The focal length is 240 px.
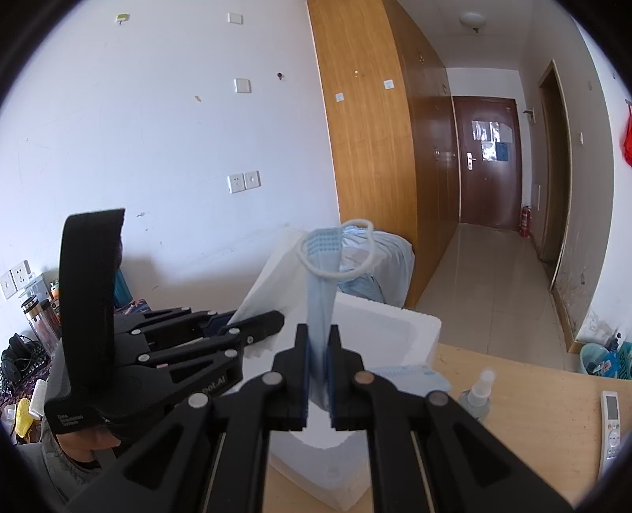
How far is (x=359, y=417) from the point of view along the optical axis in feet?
0.214

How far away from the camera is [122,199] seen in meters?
0.666

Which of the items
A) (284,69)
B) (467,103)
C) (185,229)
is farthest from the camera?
(467,103)

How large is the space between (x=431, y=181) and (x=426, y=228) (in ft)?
1.216

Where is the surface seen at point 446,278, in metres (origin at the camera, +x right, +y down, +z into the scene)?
(1.157, 0.090, 1.945)

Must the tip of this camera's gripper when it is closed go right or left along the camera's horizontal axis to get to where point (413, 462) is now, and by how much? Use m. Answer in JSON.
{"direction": "right", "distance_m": 0.022}

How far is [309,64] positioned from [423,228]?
55.07 inches

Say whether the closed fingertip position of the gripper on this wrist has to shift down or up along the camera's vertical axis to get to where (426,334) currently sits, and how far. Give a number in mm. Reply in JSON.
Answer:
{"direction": "down", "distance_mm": 21}

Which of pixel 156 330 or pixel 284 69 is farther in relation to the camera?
pixel 284 69

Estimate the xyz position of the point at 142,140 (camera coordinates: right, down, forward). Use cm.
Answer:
(-68.4, -50.3, 66.7)

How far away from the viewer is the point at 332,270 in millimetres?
111

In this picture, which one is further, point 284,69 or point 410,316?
point 284,69

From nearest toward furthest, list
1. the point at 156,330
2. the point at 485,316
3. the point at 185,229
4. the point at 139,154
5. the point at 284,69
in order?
the point at 156,330, the point at 139,154, the point at 185,229, the point at 284,69, the point at 485,316

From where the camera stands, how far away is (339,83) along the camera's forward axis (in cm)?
126.1

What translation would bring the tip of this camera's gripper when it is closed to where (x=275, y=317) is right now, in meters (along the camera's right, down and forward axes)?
(-0.033, 0.000, 0.051)

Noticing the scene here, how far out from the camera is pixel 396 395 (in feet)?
0.220

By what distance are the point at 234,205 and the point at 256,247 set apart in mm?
253

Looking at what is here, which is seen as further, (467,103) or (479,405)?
(467,103)

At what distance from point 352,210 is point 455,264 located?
127.7 cm

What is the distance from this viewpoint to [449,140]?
2.196 m

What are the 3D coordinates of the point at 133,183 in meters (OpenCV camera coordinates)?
(-0.702, -0.328, 0.688)

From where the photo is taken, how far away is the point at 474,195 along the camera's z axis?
2.978 metres

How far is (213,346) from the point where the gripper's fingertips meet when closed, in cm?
6.2

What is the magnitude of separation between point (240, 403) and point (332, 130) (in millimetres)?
1723

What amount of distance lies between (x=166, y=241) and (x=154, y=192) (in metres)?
0.211

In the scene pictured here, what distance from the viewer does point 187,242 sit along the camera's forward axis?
926mm

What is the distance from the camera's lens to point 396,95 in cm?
110.4
